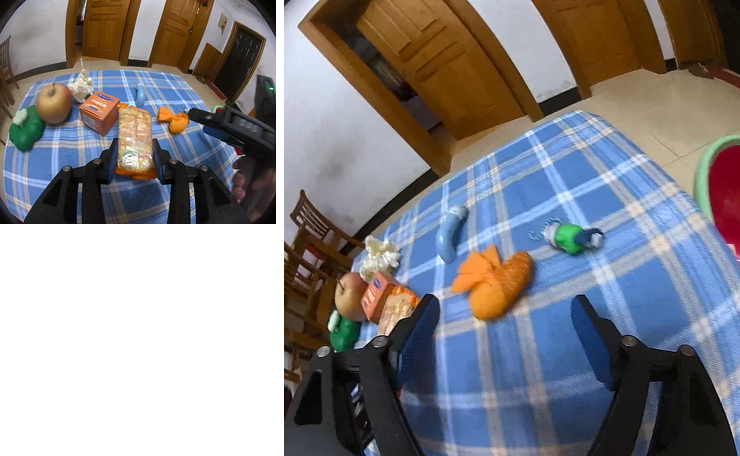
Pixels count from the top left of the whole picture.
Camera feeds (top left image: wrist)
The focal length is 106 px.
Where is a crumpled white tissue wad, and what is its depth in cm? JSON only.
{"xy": [81, 88], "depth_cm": 16.4}
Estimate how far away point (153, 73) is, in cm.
34.3
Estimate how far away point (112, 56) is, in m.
1.64
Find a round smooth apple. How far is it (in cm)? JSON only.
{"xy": [54, 103], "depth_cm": 12.1}
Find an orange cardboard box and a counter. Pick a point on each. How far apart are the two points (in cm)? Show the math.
Orange cardboard box: at (100, 114), depth ≈ 13.2 cm
Counter: at (69, 155), depth ≈ 12.4 cm
Gap in the image plane ≈ 7.9 cm
Depth gap = 13.2 − 12.4 = 0.8 cm
Total distance = √(gap in the image plane² + depth gap²) = √(7.9² + 0.8²) = 7.9 cm
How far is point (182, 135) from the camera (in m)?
0.19
